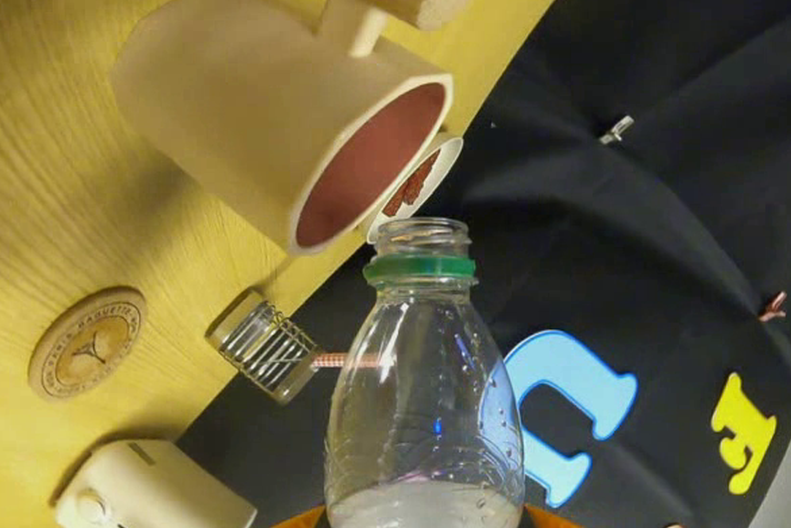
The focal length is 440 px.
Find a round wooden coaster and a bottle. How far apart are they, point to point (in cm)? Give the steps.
Round wooden coaster: at (116, 316), depth ~ 22.7 cm
Bottle: at (423, 442), depth ~ 10.7 cm
Gap in the image plane ~ 19.8 cm
Depth gap = 22.7 - 10.7 = 12.0 cm
Total distance = sqrt(gap in the image plane**2 + depth gap**2) = sqrt(19.8**2 + 12.0**2) = 23.2 cm
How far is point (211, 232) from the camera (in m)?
0.29
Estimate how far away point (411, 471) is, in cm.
10.6
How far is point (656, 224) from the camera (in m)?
1.01
